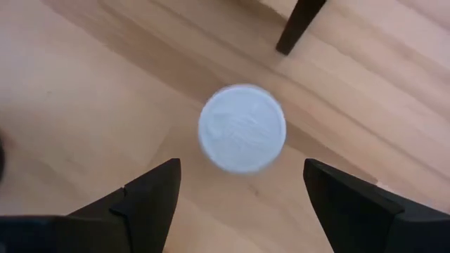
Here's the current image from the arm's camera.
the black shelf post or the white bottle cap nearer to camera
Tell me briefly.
The white bottle cap is nearer the lens.
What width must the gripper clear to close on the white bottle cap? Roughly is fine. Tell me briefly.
About 4 cm across.
